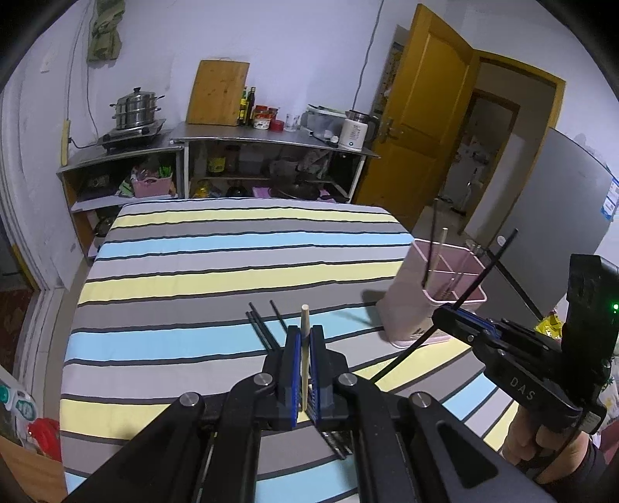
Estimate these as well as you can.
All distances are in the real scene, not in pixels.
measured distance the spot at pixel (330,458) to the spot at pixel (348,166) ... 1.62 m
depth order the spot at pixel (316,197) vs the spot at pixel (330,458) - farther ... The spot at pixel (316,197)
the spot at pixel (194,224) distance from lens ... 0.45 m
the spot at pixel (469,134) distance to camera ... 2.54 m
